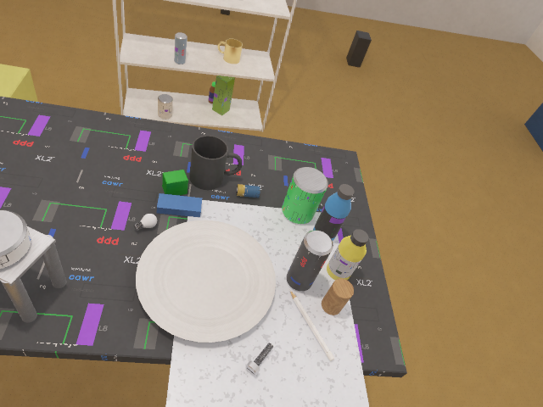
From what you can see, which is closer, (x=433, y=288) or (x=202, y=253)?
(x=202, y=253)

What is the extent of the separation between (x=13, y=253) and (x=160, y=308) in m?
0.239

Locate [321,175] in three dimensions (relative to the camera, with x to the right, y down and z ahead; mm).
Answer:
(103, -59, 847)

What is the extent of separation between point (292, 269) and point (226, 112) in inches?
65.16

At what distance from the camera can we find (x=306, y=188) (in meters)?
0.812

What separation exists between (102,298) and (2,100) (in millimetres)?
581

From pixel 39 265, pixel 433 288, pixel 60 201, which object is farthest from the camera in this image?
pixel 433 288

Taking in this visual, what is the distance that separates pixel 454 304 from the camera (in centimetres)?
176.0

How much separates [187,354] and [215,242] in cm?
22.3

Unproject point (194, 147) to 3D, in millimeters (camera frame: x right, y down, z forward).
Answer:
(-165, -119, 875)

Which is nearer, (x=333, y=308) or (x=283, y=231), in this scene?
(x=333, y=308)

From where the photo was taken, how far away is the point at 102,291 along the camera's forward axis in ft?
2.307

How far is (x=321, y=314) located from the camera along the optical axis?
2.501ft

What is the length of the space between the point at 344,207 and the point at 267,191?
21.2 cm

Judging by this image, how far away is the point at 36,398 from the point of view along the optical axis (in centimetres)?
121.1

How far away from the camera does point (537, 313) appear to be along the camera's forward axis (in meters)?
1.828

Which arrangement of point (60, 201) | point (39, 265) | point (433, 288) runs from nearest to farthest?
point (39, 265)
point (60, 201)
point (433, 288)

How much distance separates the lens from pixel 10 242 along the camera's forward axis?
0.553 meters

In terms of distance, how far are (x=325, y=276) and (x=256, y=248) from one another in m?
0.150

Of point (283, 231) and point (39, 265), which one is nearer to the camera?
point (39, 265)

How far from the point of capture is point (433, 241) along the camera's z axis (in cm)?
198.1

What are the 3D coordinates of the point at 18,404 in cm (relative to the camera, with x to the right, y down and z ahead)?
(-73.9, 58.8, 119.0)

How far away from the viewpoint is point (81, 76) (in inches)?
87.44
